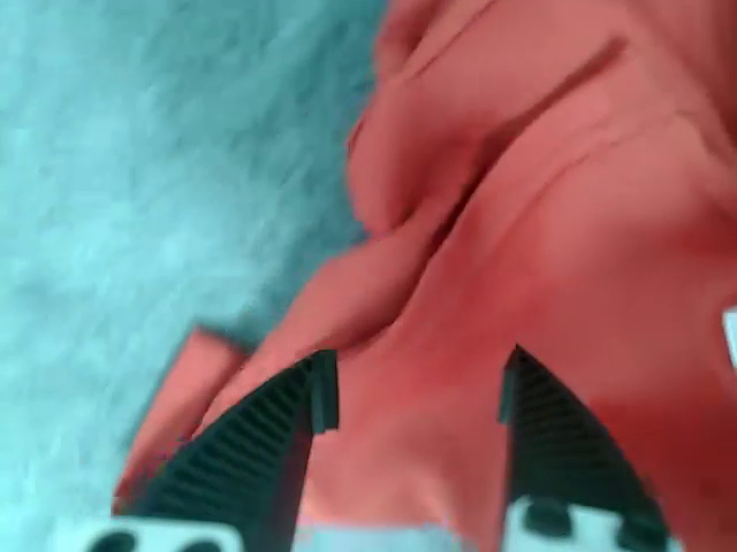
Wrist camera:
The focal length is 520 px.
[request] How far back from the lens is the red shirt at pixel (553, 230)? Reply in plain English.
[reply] Along the camera's viewing axis, the red shirt at pixel (553, 230) is 6.1 inches out.
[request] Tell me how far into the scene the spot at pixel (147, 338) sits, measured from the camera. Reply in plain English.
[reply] The spot at pixel (147, 338) has a depth from the camera of 6.9 inches.
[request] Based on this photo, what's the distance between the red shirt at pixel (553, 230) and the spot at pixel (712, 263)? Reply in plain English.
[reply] A straight line from the red shirt at pixel (553, 230) to the spot at pixel (712, 263) would be 1.9 inches long.
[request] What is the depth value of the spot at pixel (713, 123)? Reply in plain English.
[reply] As far as I can tell, the spot at pixel (713, 123) is 5.8 inches from the camera.
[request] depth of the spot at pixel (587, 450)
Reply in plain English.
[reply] Measured from the camera, the spot at pixel (587, 450) is 3.6 inches away.
